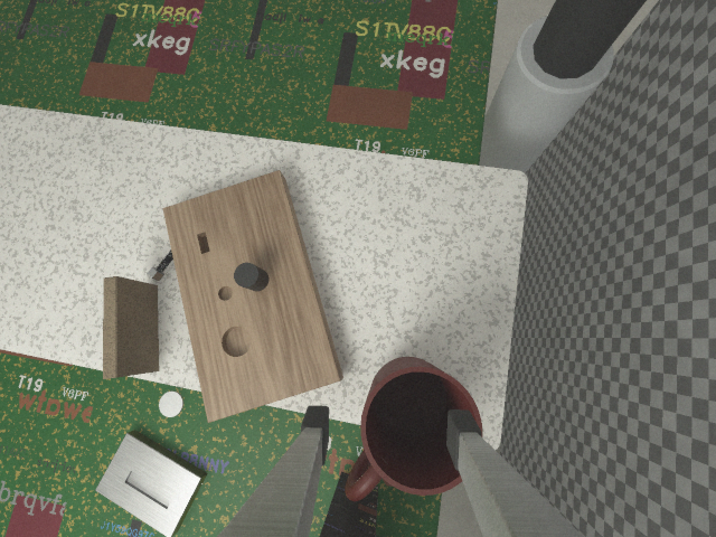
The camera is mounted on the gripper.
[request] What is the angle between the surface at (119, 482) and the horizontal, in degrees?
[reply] 0
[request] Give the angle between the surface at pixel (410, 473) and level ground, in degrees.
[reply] 90
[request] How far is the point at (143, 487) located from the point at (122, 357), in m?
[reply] 0.12
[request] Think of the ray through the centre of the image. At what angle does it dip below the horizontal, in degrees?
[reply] 78
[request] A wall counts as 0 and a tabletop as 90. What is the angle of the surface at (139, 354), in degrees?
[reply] 0
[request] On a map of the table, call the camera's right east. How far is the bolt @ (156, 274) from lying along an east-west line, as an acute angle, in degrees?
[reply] 53
